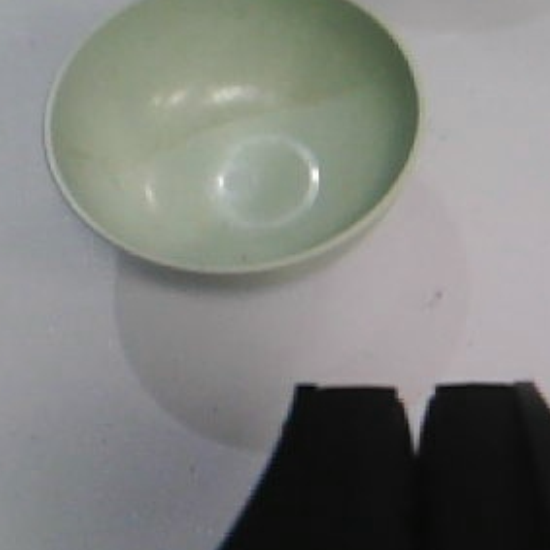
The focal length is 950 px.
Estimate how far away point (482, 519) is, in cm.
9.4
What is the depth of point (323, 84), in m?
0.41
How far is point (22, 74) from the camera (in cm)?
41.8
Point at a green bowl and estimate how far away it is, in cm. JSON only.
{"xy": [234, 123], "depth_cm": 41.2}
